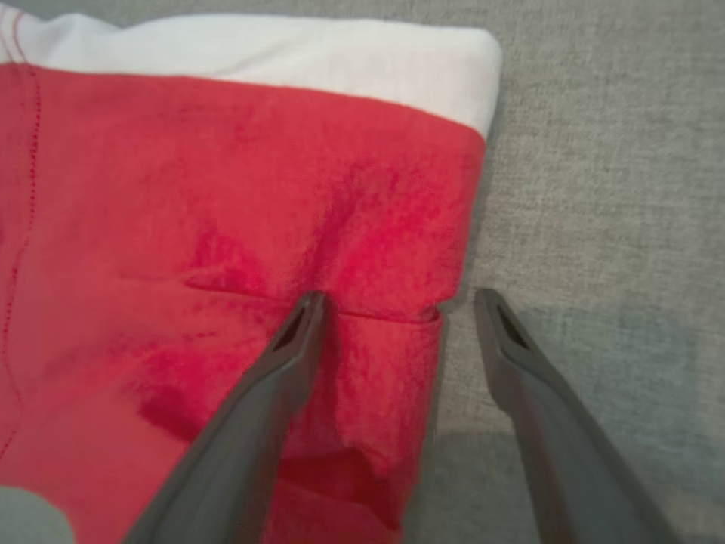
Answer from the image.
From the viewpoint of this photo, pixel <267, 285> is twelve centimetres away.
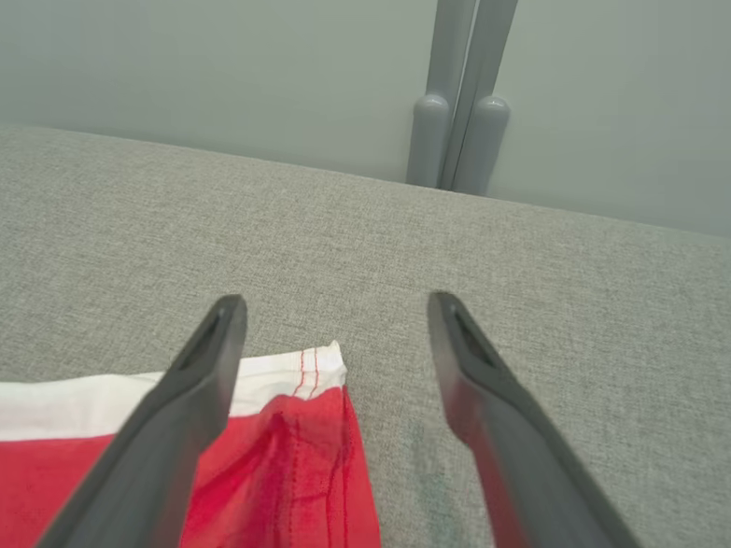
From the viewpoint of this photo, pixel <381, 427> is eighteen centimetres away.
